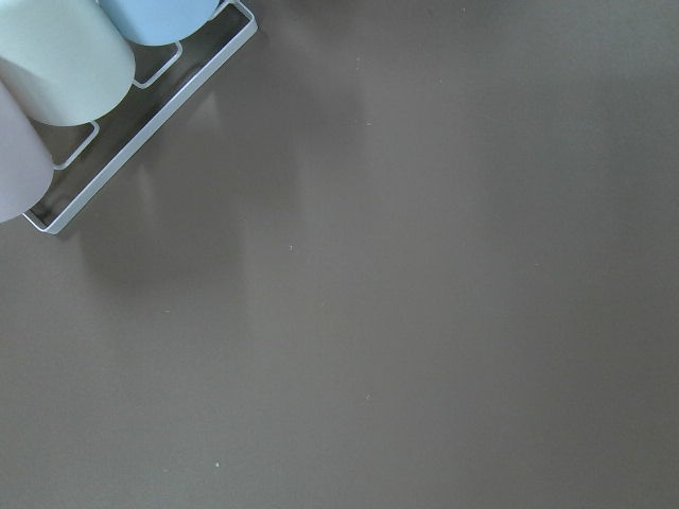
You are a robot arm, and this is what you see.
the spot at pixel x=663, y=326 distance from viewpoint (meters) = 0.360
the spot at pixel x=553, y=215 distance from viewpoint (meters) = 0.370
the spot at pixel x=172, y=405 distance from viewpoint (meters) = 0.364
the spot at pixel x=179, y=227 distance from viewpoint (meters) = 0.377
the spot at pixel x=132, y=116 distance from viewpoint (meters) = 0.383
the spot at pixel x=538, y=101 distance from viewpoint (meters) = 0.379
